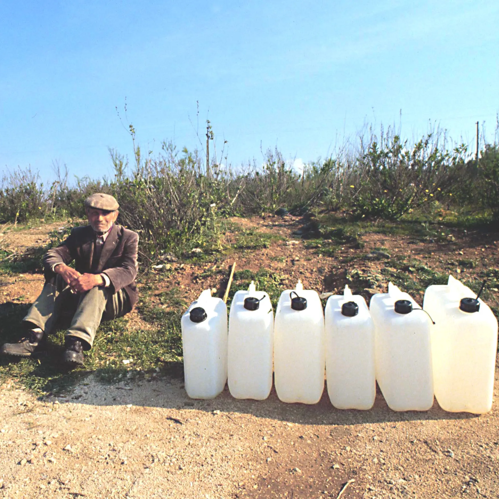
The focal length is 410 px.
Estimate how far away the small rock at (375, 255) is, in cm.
541.0
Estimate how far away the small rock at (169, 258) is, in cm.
570.3
